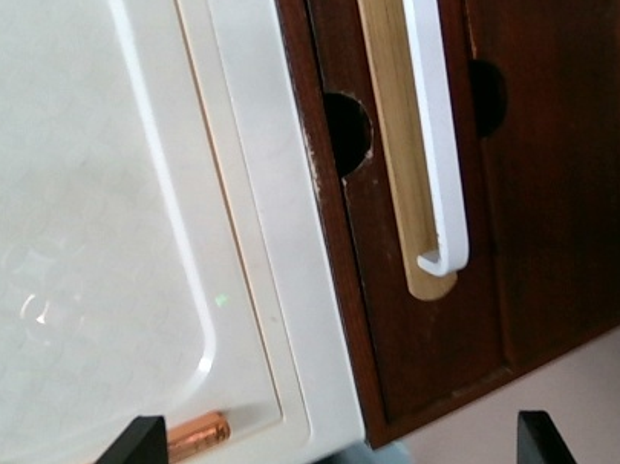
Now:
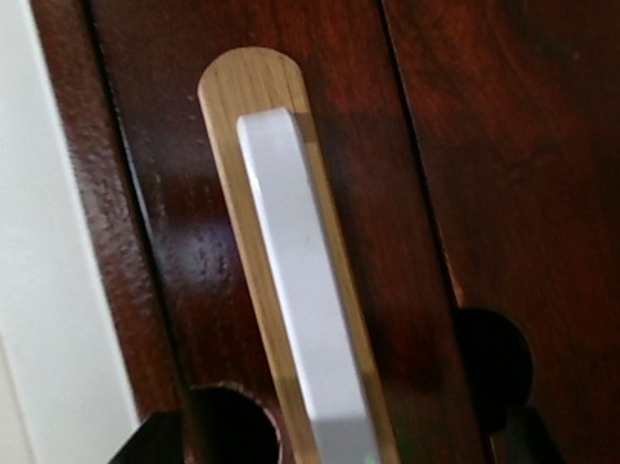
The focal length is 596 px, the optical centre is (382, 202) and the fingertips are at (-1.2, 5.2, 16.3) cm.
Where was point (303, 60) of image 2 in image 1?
out of view
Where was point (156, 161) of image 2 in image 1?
out of view
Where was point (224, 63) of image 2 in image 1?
out of view
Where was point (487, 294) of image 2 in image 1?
[489, 53]
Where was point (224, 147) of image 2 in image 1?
out of view
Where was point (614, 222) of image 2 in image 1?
[557, 19]
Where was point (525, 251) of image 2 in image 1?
[510, 29]
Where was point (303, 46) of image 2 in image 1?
out of view
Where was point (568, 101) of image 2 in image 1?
out of view
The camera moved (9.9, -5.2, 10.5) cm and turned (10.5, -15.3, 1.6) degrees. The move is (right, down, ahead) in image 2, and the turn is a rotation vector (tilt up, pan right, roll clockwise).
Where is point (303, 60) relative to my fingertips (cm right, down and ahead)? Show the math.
Match in image 1: out of view, so can't triangulate
Depth ≈ 16.8 cm
Right of the camera = (x - centre x) · depth / focal length = (303 - 382) · 16.8 / 596 = -2.2 cm
Down from the camera = (y - centre y) · depth / focal length = (60 - 202) · 16.8 / 596 = -4.0 cm
Offset = (right, down, depth) - fingertips = (-2.2, -4.0, 16.8) - (-1.2, 5.2, 16.3) = (-1.0, -9.2, 0.5) cm
Between the fingers? no
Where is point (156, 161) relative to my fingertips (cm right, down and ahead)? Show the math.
Match in image 1: out of view, so can't triangulate
Depth ≈ 16.2 cm
Right of the camera = (x - centre x) · depth / focal length = (156 - 382) · 16.2 / 596 = -6.1 cm
Down from the camera = (y - centre y) · depth / focal length = (161 - 202) · 16.2 / 596 = -1.1 cm
Offset = (right, down, depth) - fingertips = (-6.1, -1.1, 16.2) - (-1.2, 5.2, 16.3) = (-4.9, -6.3, -0.1) cm
Between the fingers? no
